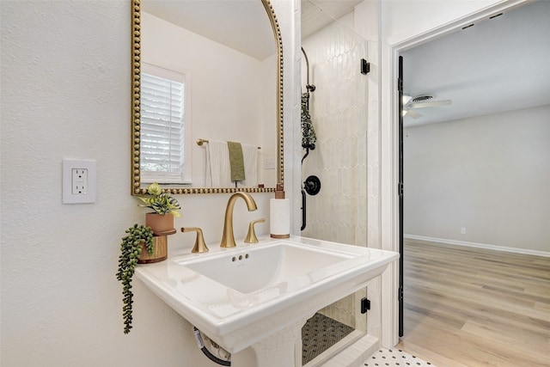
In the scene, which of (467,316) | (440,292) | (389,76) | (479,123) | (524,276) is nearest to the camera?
(389,76)

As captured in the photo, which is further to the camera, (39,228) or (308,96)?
(308,96)

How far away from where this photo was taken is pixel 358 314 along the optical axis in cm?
197

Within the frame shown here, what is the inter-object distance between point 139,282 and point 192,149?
1.69 ft

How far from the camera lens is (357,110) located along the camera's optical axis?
6.45ft

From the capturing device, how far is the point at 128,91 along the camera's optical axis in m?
0.92

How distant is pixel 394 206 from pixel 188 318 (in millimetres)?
1659

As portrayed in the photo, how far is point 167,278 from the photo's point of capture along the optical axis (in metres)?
0.73

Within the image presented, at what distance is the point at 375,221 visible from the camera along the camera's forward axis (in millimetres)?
1910

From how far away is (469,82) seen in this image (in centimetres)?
354

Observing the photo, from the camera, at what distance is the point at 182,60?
1.08m

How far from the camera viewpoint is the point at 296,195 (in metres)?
1.51

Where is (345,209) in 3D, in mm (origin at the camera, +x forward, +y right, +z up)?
(1999, 512, -189)

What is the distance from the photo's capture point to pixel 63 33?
0.81 meters

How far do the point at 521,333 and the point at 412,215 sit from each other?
421 centimetres

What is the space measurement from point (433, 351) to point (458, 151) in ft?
15.2

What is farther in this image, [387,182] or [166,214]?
[387,182]

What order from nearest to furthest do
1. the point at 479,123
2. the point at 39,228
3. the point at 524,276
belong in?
1. the point at 39,228
2. the point at 524,276
3. the point at 479,123

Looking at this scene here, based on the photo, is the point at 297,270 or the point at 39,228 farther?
the point at 297,270

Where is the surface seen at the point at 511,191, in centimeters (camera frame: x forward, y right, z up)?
(481, 417, -14)

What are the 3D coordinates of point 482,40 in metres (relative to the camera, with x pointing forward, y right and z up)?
(2.60, 1.97, 1.36)

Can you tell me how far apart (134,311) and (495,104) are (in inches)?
222

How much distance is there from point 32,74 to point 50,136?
0.17m
